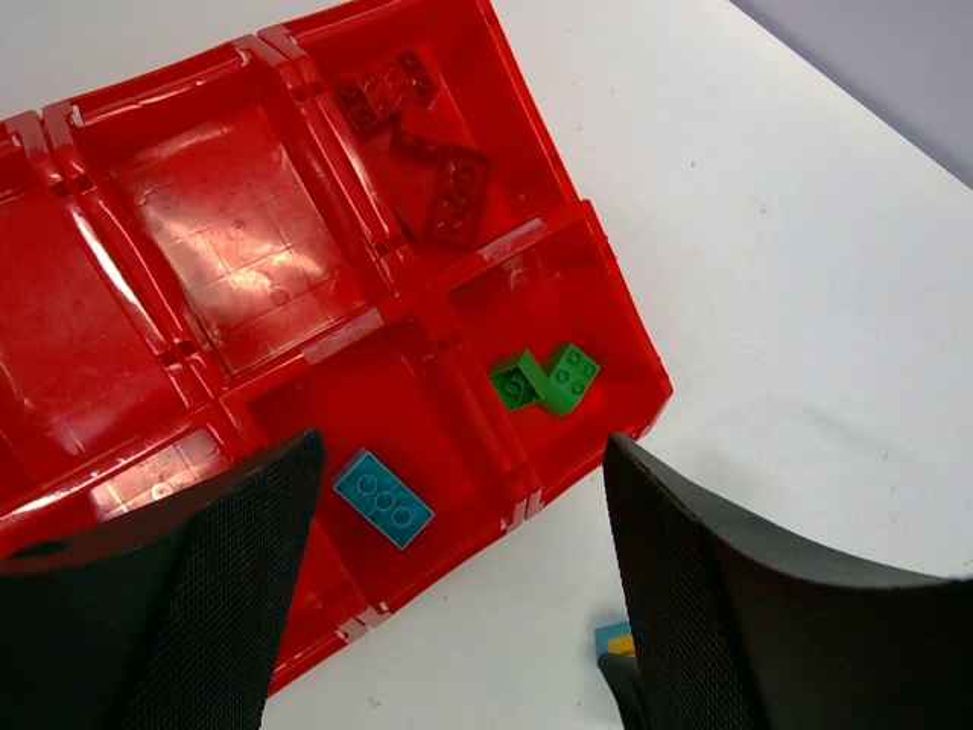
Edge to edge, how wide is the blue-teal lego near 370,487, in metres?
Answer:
The real-world width of the blue-teal lego near 370,487 is close to 0.031 m.
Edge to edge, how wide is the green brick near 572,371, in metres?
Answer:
The real-world width of the green brick near 572,371 is close to 0.036 m.
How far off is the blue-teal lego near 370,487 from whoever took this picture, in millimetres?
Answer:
The camera sees the blue-teal lego near 370,487 at a depth of 378 mm.
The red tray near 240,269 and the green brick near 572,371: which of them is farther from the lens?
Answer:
In terms of distance to the camera, between the red tray near 240,269 and the green brick near 572,371 the larger belongs to the green brick.
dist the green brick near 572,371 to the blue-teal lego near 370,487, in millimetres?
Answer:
From the green brick near 572,371 to the blue-teal lego near 370,487 it is 161 mm.
